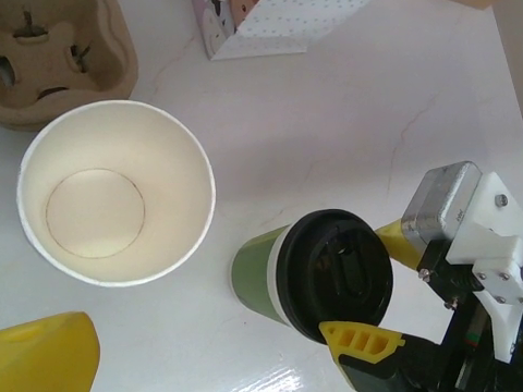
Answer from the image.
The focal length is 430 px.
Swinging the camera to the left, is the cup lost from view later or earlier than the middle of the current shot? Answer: later
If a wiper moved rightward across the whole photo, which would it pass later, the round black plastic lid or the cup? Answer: the round black plastic lid
